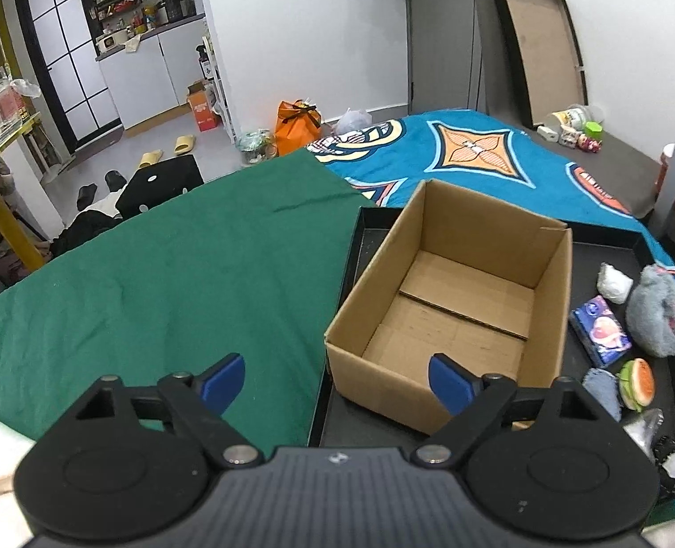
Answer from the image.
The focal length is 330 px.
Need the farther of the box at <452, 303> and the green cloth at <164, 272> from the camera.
Farther: the green cloth
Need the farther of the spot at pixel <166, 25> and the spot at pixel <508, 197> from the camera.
Farther: the spot at pixel <166, 25>
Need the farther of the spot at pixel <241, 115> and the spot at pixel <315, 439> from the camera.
Farther: the spot at pixel <241, 115>
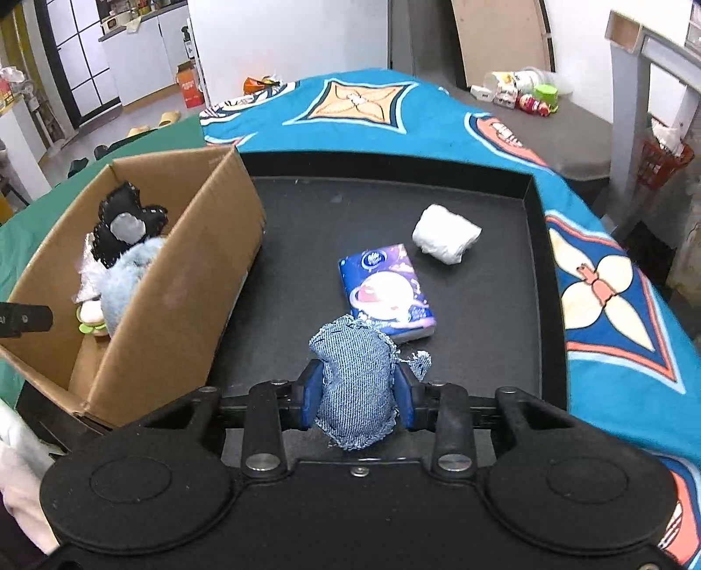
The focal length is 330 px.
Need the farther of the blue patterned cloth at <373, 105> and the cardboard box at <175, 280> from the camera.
Farther: the blue patterned cloth
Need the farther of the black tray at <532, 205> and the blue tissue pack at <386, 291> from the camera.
Farther: the black tray
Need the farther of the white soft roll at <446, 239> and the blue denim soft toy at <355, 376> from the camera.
Farther: the white soft roll
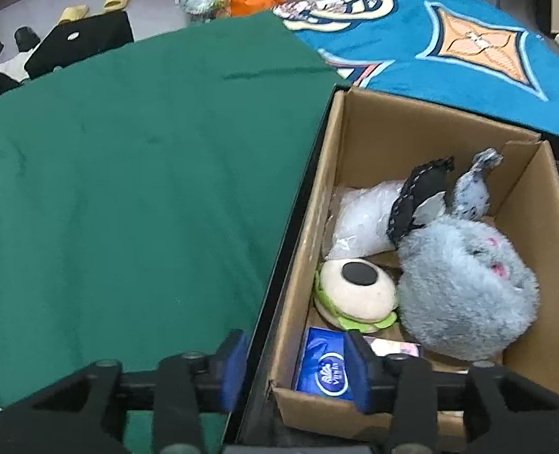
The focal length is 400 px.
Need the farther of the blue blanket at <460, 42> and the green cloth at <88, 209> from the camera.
Farther: the blue blanket
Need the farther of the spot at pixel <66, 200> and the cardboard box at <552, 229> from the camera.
Farther: the spot at pixel <66, 200>
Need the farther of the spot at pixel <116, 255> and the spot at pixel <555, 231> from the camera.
Farther: the spot at pixel <116, 255>
